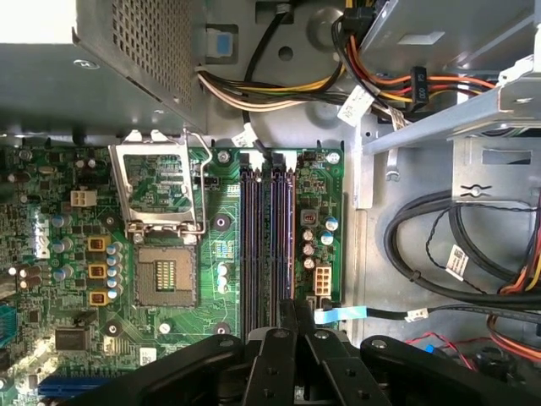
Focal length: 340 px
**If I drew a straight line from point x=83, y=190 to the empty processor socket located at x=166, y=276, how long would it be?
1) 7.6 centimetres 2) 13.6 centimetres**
1

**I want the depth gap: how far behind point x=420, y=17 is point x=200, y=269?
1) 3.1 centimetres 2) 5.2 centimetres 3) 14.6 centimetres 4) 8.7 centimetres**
4

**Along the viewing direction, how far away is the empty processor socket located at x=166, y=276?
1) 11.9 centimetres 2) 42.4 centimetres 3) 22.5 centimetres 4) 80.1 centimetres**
3

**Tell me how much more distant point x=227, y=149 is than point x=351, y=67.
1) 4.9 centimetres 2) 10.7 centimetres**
1

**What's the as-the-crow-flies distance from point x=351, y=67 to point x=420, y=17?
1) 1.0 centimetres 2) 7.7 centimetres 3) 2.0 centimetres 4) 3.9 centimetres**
4

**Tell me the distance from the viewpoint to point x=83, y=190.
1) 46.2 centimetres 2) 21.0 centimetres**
2

